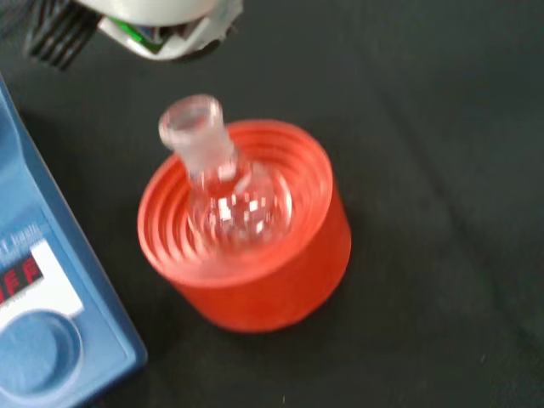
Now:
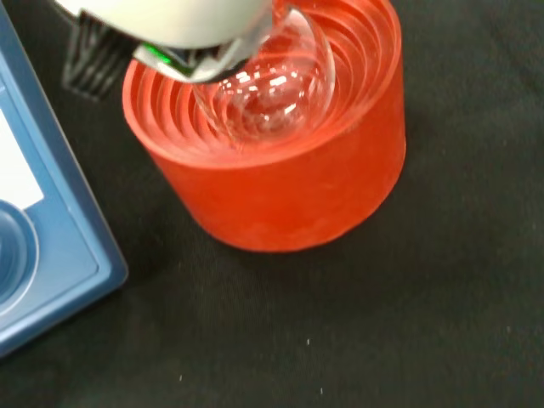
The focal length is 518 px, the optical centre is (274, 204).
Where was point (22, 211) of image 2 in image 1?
[70, 319]
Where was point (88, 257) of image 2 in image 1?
[118, 347]
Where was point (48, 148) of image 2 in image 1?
[85, 266]
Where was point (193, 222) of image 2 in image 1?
[194, 308]
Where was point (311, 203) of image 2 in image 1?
[278, 299]
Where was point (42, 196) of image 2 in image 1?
[82, 307]
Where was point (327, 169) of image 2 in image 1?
[286, 277]
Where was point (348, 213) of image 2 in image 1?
[307, 301]
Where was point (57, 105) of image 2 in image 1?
[82, 212]
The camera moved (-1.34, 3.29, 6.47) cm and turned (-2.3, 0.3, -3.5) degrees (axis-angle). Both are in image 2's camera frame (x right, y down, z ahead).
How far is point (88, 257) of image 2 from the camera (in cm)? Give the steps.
Same point in image 1: (118, 347)
Lens distortion: small
With the camera's turn undone = (118, 347) rotated by (2.3, -0.3, 3.5) degrees = (109, 315)
Disparity in y = 315 - 257 = 58 px
Pixels from centre = 315 - 204 = 111 px
Depth = (focal length * move down - pixels from centre * move ahead) / disparity = (518 * 3.29 - 111 * 6.47) / 58 = (1704.22 - 718.17) / 58 = 986.05 / 58 = 17.0 cm
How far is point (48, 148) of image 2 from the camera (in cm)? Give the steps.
Same point in image 1: (85, 266)
Lens distortion: small
With the camera's turn undone = (85, 266) rotated by (2.3, -0.3, 3.5) degrees = (80, 233)
Disparity in y = 233 - 148 = 85 px
Pixels from centre = 233 - 204 = 29 px
Depth = (focal length * move down - pixels from centre * move ahead) / disparity = (518 * 3.29 - 29 * 6.47) / 85 = (1704.22 - 187.63) / 85 = 1516.59 / 85 = 17.8 cm
